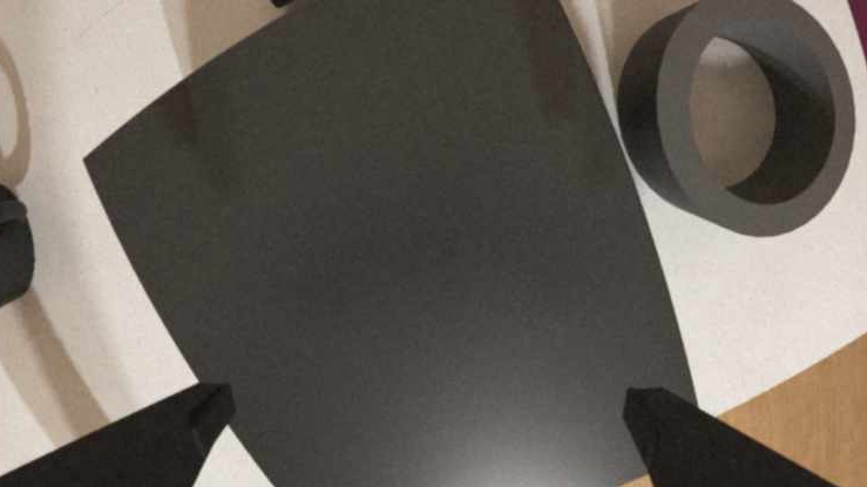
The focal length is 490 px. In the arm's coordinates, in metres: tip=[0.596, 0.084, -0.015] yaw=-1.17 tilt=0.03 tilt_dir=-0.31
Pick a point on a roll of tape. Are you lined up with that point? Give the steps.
Roll of tape: at (799, 106)
Where the gripper would land: (430, 340)
Offset right in the image ≈ 0.169 m
Offset up in the image ≈ 0.081 m
Image right, in the arm's axes = (cos(yaw), sin(yaw)) = (cos(-1.17), sin(-1.17)) = (0.390, -0.921)
Image up, in the arm's axes = (-sin(yaw), cos(yaw)) = (0.921, 0.390)
Move = offset right * image right + offset up * image up = 0.169 * (0.390, -0.921) + 0.081 * (0.921, 0.390) = (0.141, -0.124) m
Goal = tip + move = (0.596, 0.084) + (0.141, -0.124) = (0.737, -0.040) m
Length of the move = sqrt(0.141^2 + (-0.124)^2) = 0.188 m
Lined up (within 0.02 m)? 0.188 >= 0.02, so no
